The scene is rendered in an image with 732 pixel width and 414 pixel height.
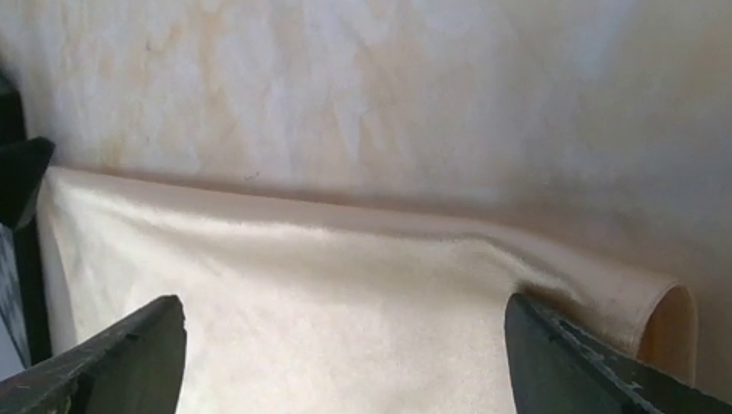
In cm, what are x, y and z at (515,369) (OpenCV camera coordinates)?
(3.2, 3.5, 14.2)

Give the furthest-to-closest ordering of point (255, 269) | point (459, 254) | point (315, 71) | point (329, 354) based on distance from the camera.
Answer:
point (255, 269)
point (329, 354)
point (315, 71)
point (459, 254)

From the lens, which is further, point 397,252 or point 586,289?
point 397,252

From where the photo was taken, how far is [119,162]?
1.213 ft

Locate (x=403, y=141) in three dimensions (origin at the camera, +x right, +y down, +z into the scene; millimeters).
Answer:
(10, -17, 175)

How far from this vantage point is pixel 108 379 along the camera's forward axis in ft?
0.329

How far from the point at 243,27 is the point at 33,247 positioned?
0.468 m

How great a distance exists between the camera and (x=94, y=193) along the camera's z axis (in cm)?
39.1

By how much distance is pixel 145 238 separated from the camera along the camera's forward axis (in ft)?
1.133

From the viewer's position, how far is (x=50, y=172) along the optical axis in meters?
0.488

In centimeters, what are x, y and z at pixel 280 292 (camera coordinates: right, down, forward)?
(-3.1, 3.1, 24.4)

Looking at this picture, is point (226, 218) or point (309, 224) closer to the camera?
point (309, 224)

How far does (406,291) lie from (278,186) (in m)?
0.071

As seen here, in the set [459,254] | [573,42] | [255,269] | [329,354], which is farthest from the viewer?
[255,269]

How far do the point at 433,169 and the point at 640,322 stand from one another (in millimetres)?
65

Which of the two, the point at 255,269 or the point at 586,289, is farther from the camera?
the point at 255,269

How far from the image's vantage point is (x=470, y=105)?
0.153 metres

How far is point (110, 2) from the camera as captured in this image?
0.334m

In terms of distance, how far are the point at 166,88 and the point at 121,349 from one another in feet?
0.685

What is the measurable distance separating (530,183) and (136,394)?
0.291 feet

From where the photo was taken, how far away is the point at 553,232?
0.141 metres

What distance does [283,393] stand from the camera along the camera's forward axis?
0.260 metres

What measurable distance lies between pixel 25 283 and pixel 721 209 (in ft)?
2.073
